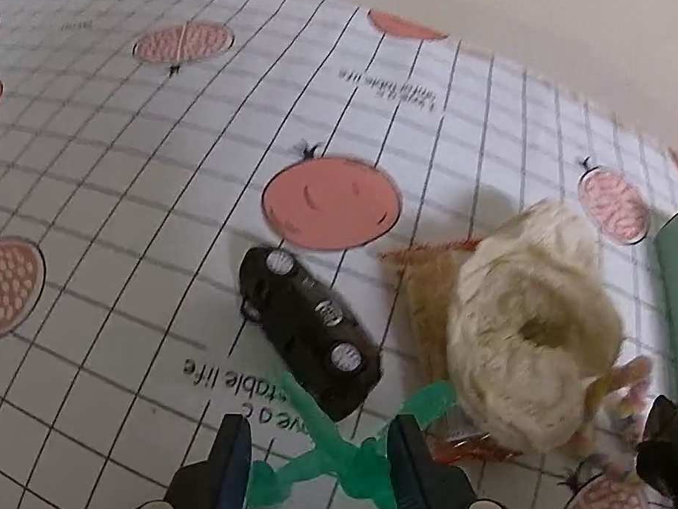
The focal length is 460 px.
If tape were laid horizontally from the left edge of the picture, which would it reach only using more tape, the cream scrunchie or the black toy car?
the cream scrunchie
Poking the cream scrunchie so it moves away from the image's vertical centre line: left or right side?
left
